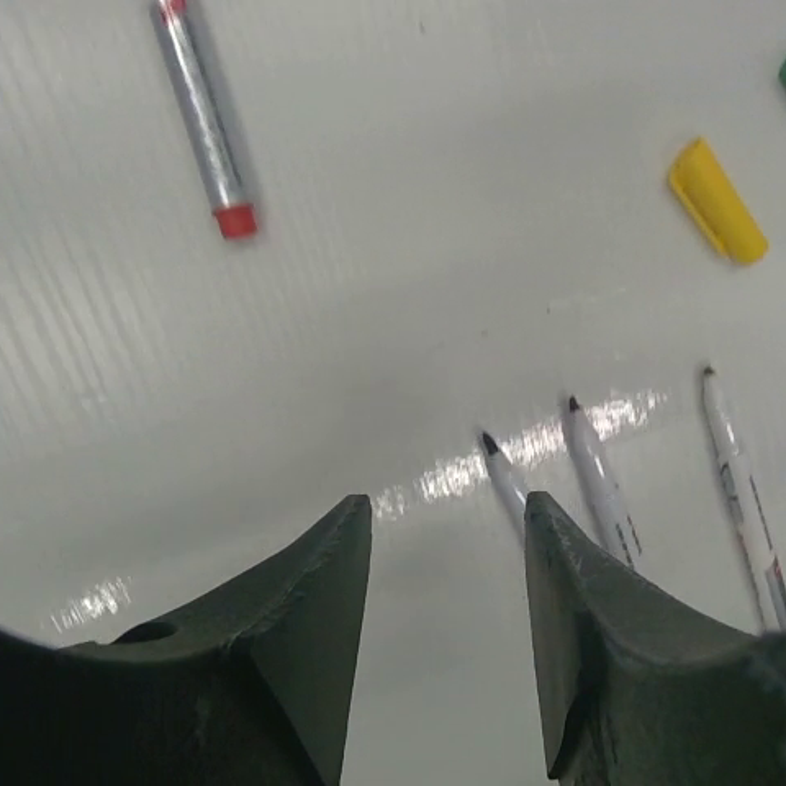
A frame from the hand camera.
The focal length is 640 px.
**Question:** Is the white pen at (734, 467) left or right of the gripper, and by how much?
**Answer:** Right: 3.7 inches

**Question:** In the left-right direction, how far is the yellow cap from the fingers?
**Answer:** Right: 2.9 inches

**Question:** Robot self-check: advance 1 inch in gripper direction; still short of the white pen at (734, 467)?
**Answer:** Yes

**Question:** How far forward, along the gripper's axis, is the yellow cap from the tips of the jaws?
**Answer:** ~3.6 inches

